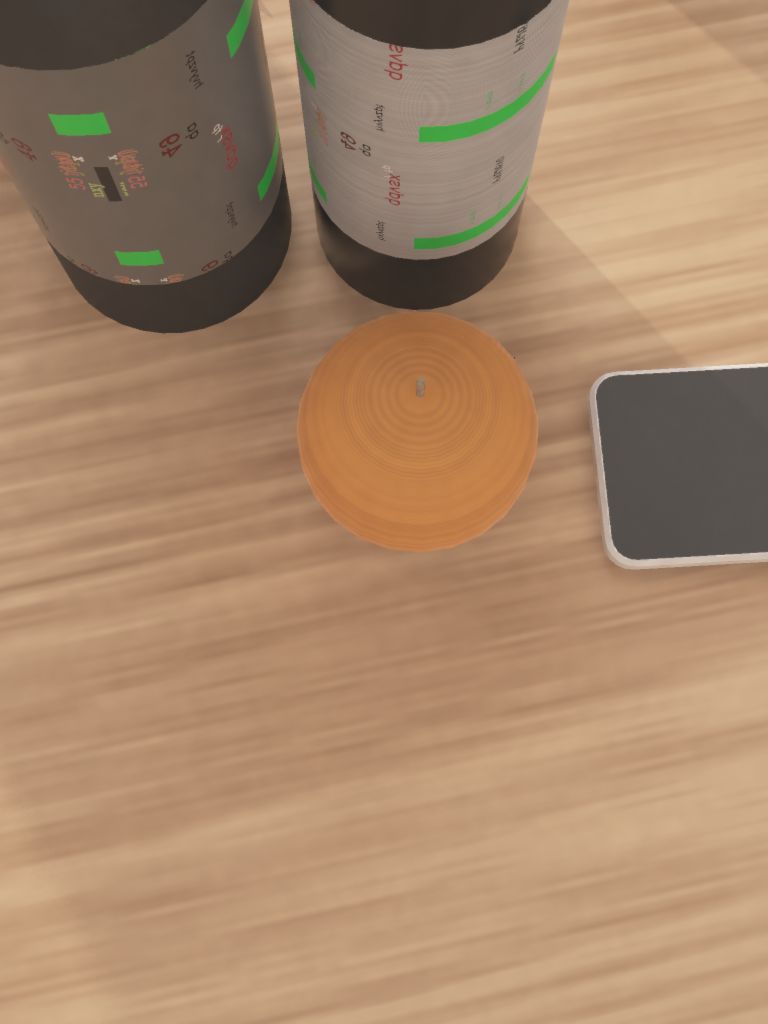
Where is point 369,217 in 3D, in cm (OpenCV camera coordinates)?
(-0.5, -9.4, 37.0)

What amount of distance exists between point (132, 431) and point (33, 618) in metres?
0.074

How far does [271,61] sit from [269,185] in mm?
101

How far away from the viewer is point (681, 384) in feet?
1.350

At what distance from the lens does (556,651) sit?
1.299 ft

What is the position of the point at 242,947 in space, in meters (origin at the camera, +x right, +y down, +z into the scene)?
(-0.045, 0.139, 0.372)

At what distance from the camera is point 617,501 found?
40.1 centimetres

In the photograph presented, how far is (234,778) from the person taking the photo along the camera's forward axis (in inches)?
15.18

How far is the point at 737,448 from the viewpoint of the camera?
405 millimetres

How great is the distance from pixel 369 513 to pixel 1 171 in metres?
0.211

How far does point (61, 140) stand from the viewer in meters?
0.305

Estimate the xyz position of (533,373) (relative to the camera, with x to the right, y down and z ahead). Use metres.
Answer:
(0.054, -0.050, 0.421)

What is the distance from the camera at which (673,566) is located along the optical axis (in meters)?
0.400

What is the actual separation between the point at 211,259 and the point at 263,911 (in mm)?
212

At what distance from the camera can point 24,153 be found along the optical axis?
0.319 m

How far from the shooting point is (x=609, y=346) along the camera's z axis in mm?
424

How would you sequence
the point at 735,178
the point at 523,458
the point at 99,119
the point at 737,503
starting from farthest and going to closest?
1. the point at 735,178
2. the point at 737,503
3. the point at 523,458
4. the point at 99,119

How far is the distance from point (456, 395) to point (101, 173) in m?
0.118

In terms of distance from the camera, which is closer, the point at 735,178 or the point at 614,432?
the point at 614,432

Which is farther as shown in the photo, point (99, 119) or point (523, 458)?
point (523, 458)

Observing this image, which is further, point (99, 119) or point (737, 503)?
point (737, 503)

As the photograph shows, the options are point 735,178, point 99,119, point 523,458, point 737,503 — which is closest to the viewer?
point 99,119

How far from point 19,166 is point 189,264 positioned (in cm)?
6.5
